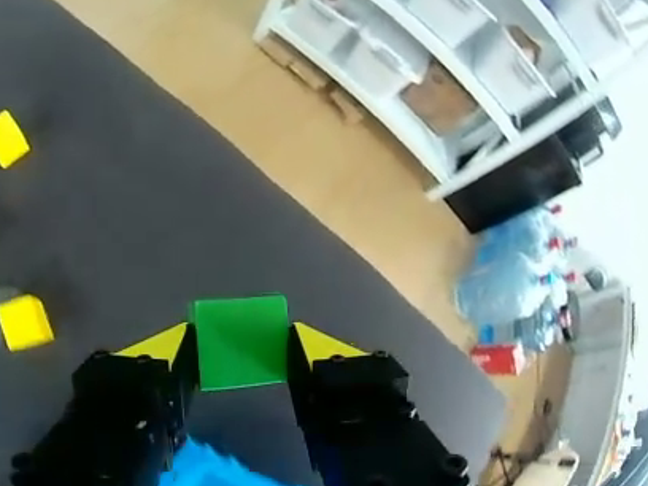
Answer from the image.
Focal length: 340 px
Query: Is the spot at pixel 348,305 or the green cube at pixel 240,340 the nearer one?
Result: the green cube at pixel 240,340
Query: Please determine how far apart the green cube at pixel 240,340 and the spot at pixel 442,77 are. [m] Round it.
Result: 1.4 metres
Query: Give the depth of the spot at pixel 421,192 relative to the camera. [m] Round it.
Result: 1.5 metres
Query: In this picture, how far from the camera is the spot at pixel 442,77? [m] Round it.
Result: 1.2 metres
Query: Estimate the true distance between the spot at pixel 364,169 and the spot at pixel 30,92. [m] Round it.
Result: 1.3 metres
Query: Pick the nearer of the spot at pixel 443,169 and the spot at pixel 30,92.
Result: the spot at pixel 30,92
